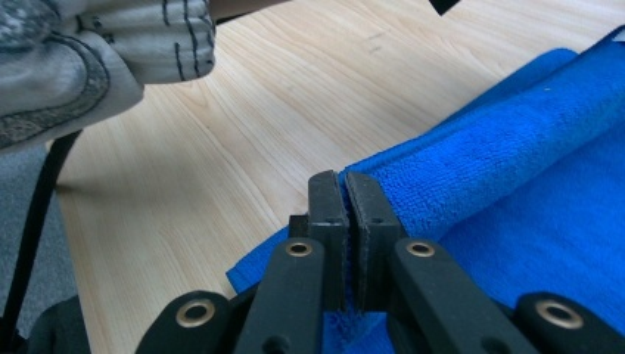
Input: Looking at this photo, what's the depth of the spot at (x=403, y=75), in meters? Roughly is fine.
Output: 0.29 meters
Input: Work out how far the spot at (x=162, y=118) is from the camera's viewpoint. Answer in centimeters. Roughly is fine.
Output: 28 centimeters
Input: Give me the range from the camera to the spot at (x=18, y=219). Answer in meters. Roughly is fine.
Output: 0.98 meters
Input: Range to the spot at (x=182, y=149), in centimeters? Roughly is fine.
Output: 25 centimeters
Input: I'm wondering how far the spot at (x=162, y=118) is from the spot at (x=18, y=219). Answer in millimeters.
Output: 1062 millimeters
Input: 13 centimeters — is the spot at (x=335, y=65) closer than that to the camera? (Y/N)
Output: N
